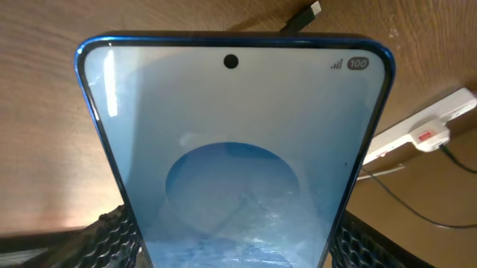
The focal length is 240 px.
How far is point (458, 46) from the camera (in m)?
0.275
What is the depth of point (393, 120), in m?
0.409
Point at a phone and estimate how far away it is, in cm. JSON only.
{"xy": [235, 115], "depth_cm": 6.4}
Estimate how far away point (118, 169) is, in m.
0.076
